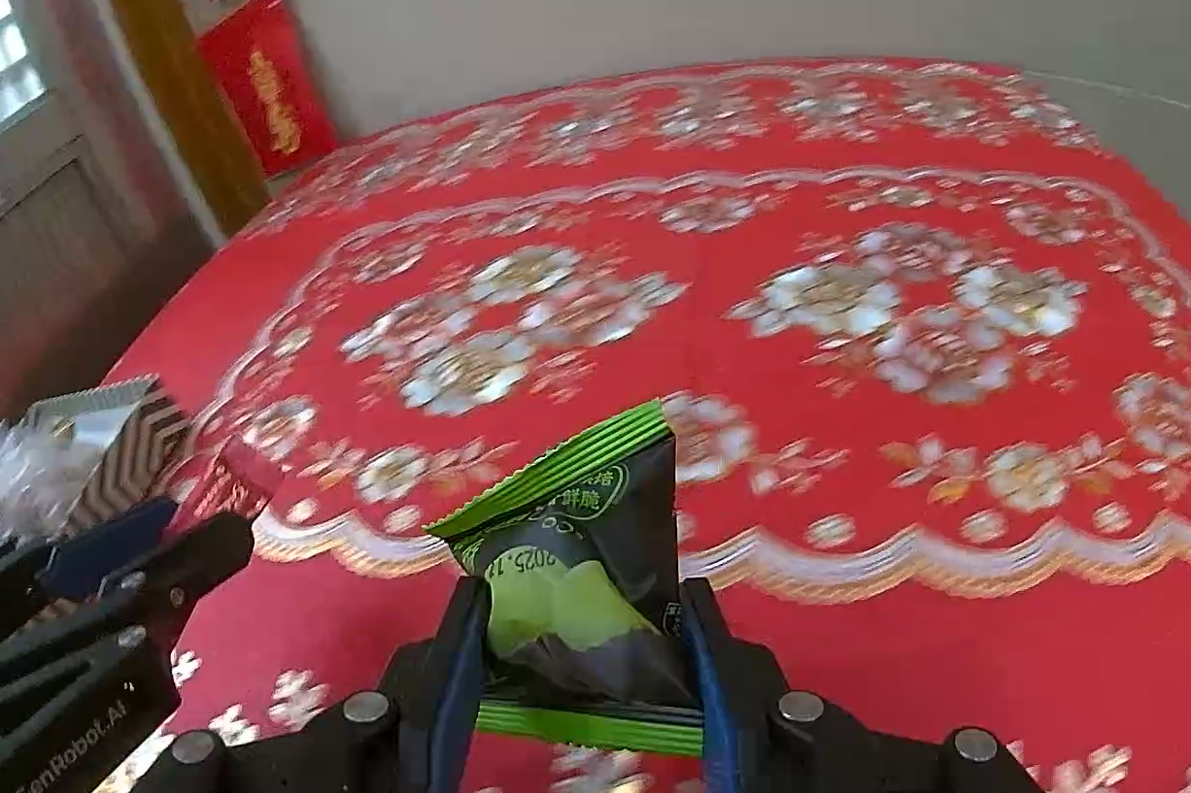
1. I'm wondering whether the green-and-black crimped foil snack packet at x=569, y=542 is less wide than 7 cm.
Yep
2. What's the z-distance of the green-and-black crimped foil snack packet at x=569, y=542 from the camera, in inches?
4.1
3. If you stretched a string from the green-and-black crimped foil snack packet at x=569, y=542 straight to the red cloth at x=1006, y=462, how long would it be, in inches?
6.2
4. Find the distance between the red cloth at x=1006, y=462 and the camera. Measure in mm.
164
